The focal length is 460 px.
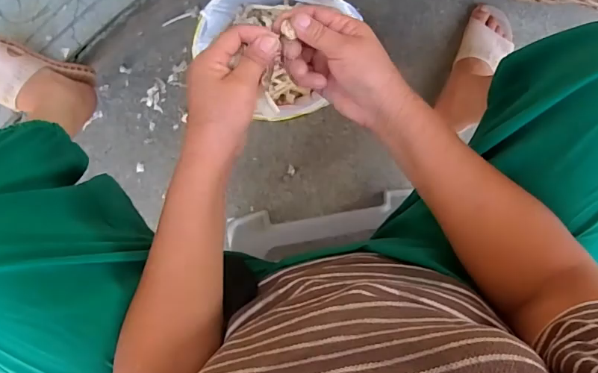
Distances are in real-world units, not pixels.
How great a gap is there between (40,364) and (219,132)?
23.5cm

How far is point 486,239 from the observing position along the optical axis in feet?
1.136

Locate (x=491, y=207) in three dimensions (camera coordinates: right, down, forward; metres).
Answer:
(0.153, 0.013, 0.347)

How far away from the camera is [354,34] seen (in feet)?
1.229

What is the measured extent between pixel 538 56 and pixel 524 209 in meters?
0.173

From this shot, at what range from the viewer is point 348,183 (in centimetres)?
81.1

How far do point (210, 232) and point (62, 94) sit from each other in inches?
15.88

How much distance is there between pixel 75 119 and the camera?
0.598m

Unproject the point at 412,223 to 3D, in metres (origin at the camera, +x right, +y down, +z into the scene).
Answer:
(0.119, 0.037, 0.472)

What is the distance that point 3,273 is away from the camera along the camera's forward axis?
0.287m

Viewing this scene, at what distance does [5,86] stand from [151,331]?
0.484 m

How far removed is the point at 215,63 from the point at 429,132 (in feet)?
0.594

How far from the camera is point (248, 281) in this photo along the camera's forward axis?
417 mm

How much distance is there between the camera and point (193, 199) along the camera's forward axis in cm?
35.7

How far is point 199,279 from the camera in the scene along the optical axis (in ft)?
1.159

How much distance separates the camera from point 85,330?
334mm

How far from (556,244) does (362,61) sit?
0.696ft

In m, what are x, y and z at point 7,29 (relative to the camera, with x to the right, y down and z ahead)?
(-0.474, -0.284, 0.622)
